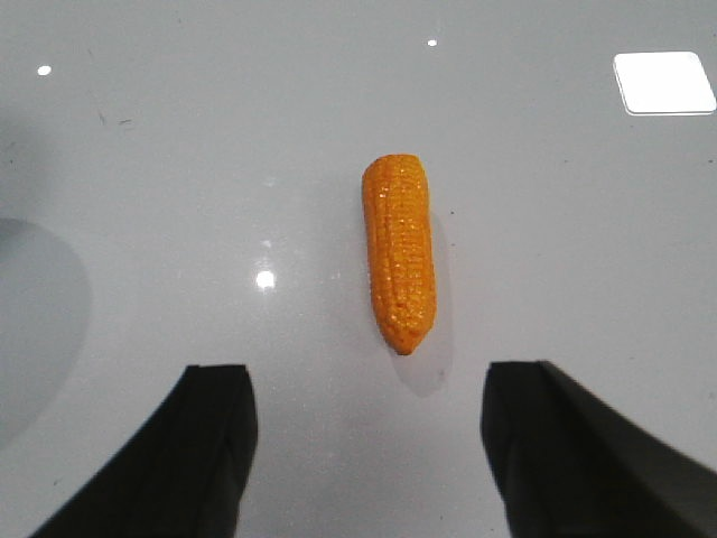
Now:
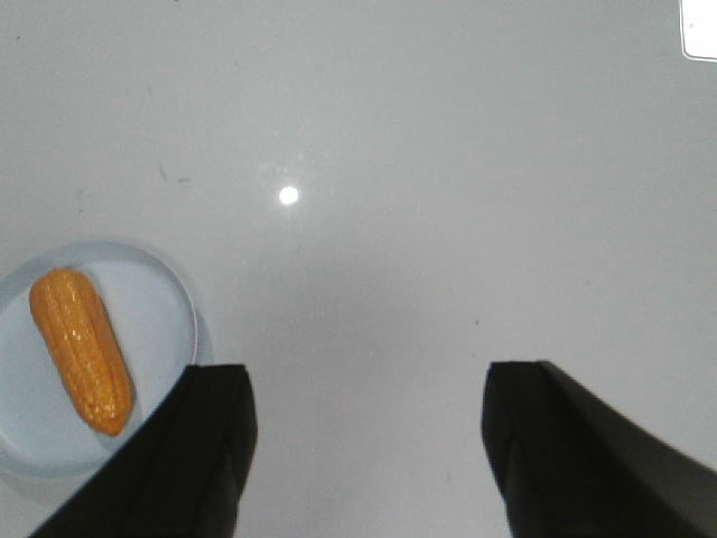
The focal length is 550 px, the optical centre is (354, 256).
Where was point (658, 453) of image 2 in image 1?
on the gripper
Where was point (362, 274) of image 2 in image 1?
[322, 183]
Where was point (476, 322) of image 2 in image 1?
[451, 212]
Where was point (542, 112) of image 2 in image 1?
[491, 29]
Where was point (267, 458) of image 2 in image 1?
hidden
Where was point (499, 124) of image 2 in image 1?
[449, 43]
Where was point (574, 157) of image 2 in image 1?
[529, 60]
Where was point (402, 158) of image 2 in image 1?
[355, 80]
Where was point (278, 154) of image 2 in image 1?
[225, 90]
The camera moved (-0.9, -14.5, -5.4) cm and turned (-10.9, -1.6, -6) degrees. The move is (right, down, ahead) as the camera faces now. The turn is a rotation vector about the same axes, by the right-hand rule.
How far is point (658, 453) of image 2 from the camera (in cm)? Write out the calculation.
Same point in image 1: it moves with the camera, so can't triangulate
Depth by eye ≈ 7.8 cm
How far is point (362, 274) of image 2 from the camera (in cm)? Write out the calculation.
Same point in image 1: (322, 183)
Lens distortion: small
With the camera's turn undone = (322, 183) rotated by (10.9, 1.6, 6) degrees = (350, 70)
Shift in y = 70 − 274 = -204 px
Pixels from centre = 70 − 256 = -186 px
Depth = (focal length × move down − pixels from centre × move ahead) / shift = (550 × (-14.5) − (-186) × (-5.4)) / (-204) = (-7975 − 1004.4) / (-204) = -8979.4 / (-204) = 44.0 cm
